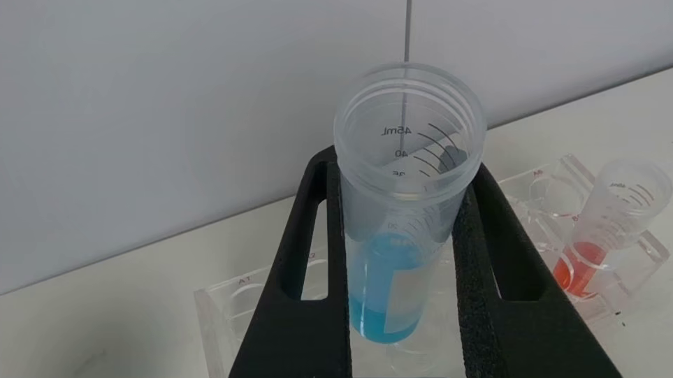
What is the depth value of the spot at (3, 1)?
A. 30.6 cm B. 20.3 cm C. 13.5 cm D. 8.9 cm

B

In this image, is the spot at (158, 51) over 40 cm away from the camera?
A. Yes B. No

B

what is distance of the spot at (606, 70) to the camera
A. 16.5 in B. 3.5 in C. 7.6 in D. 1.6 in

A

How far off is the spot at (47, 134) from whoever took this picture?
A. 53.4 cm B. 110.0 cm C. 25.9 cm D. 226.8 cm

C

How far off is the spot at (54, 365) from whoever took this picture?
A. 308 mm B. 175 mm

A

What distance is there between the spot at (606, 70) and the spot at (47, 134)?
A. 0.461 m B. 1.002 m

A

